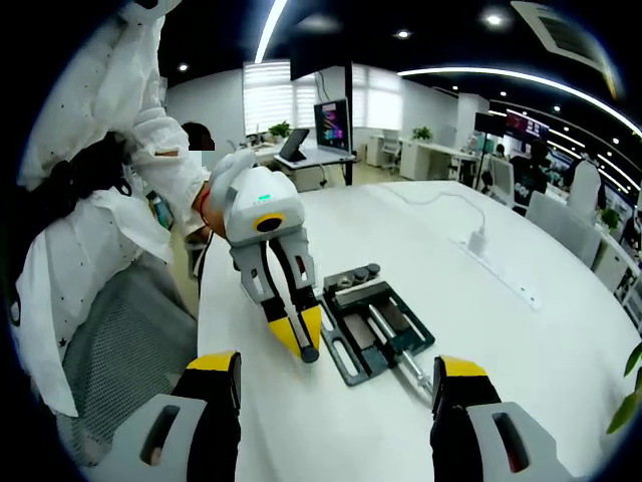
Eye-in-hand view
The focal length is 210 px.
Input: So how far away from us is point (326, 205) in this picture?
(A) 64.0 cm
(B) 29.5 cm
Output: (A) 64.0 cm
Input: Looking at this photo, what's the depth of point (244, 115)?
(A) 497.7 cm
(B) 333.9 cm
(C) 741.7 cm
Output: (B) 333.9 cm
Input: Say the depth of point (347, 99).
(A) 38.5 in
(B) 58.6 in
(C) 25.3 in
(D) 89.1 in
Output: (C) 25.3 in
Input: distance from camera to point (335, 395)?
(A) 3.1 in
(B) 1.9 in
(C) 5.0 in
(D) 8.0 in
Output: (D) 8.0 in
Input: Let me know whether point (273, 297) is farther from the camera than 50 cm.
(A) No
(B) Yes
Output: (A) No
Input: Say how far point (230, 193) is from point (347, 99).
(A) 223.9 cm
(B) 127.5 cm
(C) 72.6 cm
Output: (C) 72.6 cm
